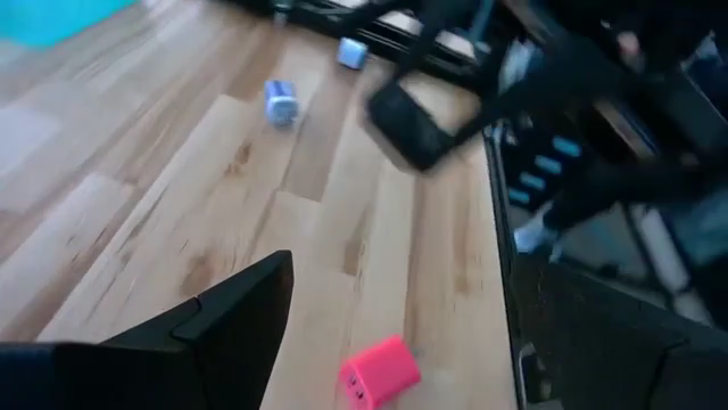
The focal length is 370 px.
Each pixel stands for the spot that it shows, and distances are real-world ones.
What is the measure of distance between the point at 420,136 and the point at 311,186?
219 mm

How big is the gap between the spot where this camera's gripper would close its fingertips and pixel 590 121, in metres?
0.128

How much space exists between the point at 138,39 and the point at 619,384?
1.599 ft

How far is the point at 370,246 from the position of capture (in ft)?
1.056

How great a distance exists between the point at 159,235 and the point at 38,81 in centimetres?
19.3

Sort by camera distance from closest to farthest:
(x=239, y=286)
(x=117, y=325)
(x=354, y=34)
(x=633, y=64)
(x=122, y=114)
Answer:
(x=239, y=286) < (x=633, y=64) < (x=117, y=325) < (x=122, y=114) < (x=354, y=34)

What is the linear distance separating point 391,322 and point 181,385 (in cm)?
24.3

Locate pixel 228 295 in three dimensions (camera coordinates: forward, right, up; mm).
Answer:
(75, -28, -18)

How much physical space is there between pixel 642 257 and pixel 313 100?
6.036 feet

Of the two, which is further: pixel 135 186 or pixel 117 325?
pixel 135 186

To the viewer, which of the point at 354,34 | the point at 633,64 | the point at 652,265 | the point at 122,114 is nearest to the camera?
the point at 633,64

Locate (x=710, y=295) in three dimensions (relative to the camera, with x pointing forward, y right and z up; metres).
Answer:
(1.532, 1.445, -0.367)

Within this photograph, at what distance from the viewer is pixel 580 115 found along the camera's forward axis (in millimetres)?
166

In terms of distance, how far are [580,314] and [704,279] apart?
208.1 cm

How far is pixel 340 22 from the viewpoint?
508 millimetres

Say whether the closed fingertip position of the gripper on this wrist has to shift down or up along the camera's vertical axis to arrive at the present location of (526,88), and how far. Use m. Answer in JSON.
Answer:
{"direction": "up", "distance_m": 0.067}

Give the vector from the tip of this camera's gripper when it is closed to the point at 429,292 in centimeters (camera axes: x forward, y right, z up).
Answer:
(20.2, 4.3, -5.2)

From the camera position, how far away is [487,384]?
0.904ft

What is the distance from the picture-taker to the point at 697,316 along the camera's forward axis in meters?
1.503

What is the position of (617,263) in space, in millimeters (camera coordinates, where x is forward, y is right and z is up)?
(1571, 1079, -239)

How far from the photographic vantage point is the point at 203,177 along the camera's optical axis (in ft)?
1.022

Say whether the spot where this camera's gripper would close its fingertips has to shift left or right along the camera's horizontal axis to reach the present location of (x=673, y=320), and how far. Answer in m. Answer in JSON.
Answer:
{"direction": "right", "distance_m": 0.045}

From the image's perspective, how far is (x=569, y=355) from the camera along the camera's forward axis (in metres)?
0.078

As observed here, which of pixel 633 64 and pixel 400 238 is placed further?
pixel 400 238

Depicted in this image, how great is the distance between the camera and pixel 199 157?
32.3 cm

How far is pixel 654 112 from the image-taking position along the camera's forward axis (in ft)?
0.480

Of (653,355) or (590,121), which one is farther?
(590,121)
